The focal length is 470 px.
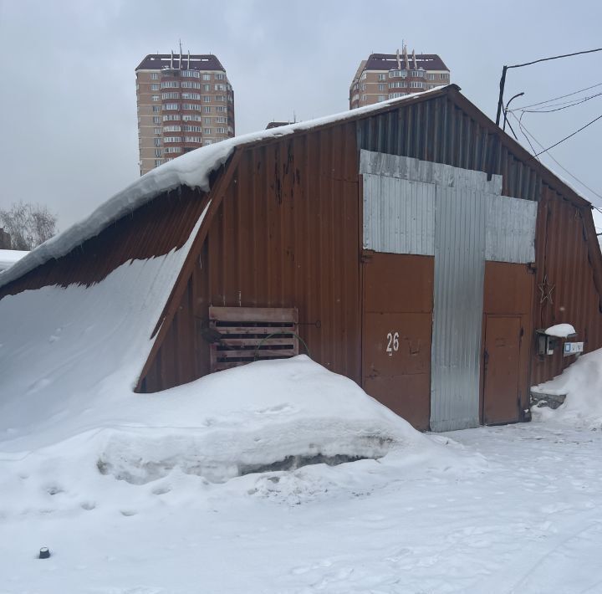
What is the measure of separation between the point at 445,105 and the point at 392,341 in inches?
149

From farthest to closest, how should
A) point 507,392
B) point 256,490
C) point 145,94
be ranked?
point 145,94
point 507,392
point 256,490

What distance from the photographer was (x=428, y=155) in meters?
7.28

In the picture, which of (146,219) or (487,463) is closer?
(487,463)

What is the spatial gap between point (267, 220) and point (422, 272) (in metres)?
2.65

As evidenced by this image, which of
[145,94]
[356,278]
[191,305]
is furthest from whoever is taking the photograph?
[145,94]

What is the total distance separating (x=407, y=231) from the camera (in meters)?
7.06

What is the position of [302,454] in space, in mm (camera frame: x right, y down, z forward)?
(12, 1534, 4621)

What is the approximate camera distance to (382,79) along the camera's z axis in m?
60.1

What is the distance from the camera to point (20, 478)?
11.5ft

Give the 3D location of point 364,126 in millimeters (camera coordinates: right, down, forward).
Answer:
(880, -2372, 6617)

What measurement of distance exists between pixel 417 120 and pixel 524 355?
15.0 ft

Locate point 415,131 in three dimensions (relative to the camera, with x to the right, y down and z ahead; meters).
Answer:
(1.71, -2.47, 7.11)

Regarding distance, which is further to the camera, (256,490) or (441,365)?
(441,365)

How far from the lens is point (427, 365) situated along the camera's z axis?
730 cm

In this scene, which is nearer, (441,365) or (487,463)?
(487,463)

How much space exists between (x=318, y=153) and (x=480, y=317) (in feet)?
12.6

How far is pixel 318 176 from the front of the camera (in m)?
6.29

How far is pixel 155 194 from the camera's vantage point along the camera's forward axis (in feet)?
21.7

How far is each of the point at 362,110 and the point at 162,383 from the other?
438 cm

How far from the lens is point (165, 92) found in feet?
198

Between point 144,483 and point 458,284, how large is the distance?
5598 mm

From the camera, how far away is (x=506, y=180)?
8141mm
